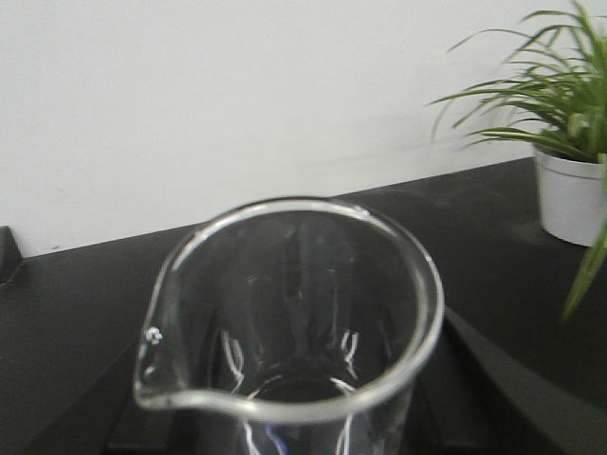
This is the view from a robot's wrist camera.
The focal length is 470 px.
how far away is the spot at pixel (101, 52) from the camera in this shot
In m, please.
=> 0.744 meters
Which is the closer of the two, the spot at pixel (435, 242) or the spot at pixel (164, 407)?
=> the spot at pixel (164, 407)
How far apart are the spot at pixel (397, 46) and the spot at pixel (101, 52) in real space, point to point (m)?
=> 0.495 meters
